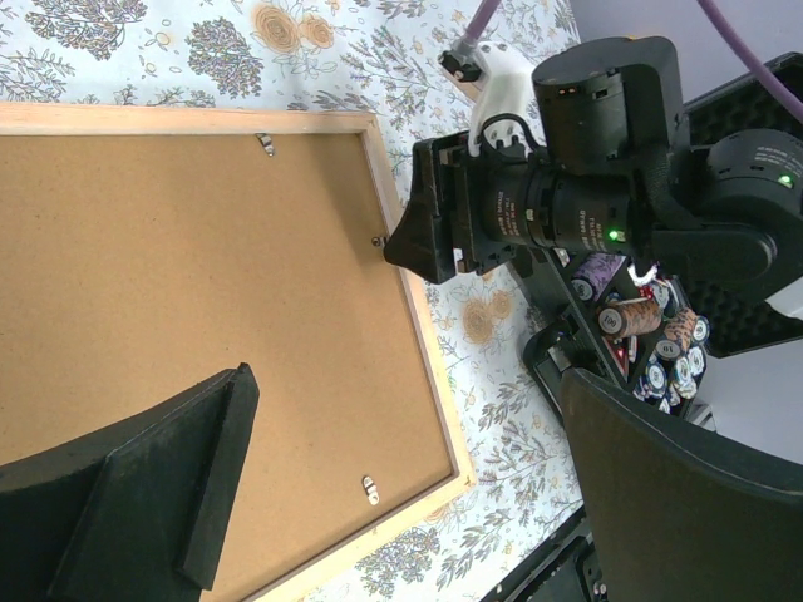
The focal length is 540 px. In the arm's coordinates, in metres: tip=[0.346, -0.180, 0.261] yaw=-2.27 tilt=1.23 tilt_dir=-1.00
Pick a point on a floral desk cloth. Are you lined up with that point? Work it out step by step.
Floral desk cloth: at (299, 55)
Spot straight below the gripper: (155, 411)
Error right in the image ≈ 0.076 m
Error up in the image ≈ 0.295 m
Image right, in the arm's axes = (cos(yaw), sin(yaw)) = (cos(-2.27), sin(-2.27)) = (-0.644, -0.765)
Image up, in the arm's axes = (-sin(yaw), cos(yaw)) = (0.765, -0.644)
Move = error right * image right + error up * image up = 0.076 * (-0.644, -0.765) + 0.295 * (0.765, -0.644) = (0.177, -0.248) m
Target = tip + move = (0.346, -0.180) + (0.177, -0.248) = (0.523, -0.428) m
Length of the move = sqrt(0.177^2 + (-0.248)^2) = 0.305 m
Lined up (within 0.02 m)? 0.305 >= 0.02, so no
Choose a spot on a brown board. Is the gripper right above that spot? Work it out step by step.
Brown board: at (113, 264)
Spot straight below the gripper: (155, 411)
Error right in the image ≈ -0.036 m
Error up in the image ≈ 0.088 m
Image right, in the arm's axes = (cos(yaw), sin(yaw)) = (cos(-2.27), sin(-2.27)) = (-0.644, -0.765)
Image up, in the arm's axes = (-sin(yaw), cos(yaw)) = (0.765, -0.644)
Move = error right * image right + error up * image up = -0.036 * (-0.644, -0.765) + 0.088 * (0.765, -0.644) = (0.091, -0.029) m
Target = tip + move = (0.346, -0.180) + (0.091, -0.029) = (0.437, -0.209) m
Length of the move = sqrt(0.091^2 + (-0.029)^2) = 0.096 m
Lined up (within 0.02 m)? 0.096 >= 0.02, so no
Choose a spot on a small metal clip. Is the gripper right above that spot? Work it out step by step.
Small metal clip: at (369, 482)
Spot straight below the gripper: (155, 411)
Error right in the image ≈ 0.165 m
Error up in the image ≈ -0.048 m
Image right, in the arm's axes = (cos(yaw), sin(yaw)) = (cos(-2.27), sin(-2.27)) = (-0.644, -0.765)
Image up, in the arm's axes = (-sin(yaw), cos(yaw)) = (0.765, -0.644)
Move = error right * image right + error up * image up = 0.165 * (-0.644, -0.765) + (-0.048) * (0.765, -0.644) = (-0.143, -0.095) m
Target = tip + move = (0.346, -0.180) + (-0.143, -0.095) = (0.203, -0.275) m
Length of the move = sqrt((-0.143)^2 + (-0.095)^2) = 0.172 m
Lined up (within 0.02 m)? 0.172 >= 0.02, so no
